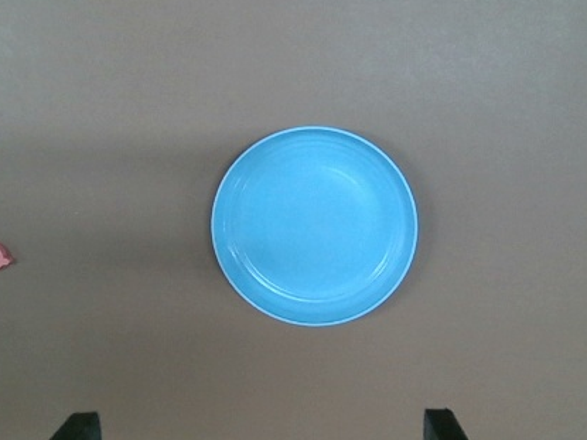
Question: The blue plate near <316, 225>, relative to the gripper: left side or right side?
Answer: right

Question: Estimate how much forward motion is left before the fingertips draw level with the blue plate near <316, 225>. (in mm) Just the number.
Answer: 383

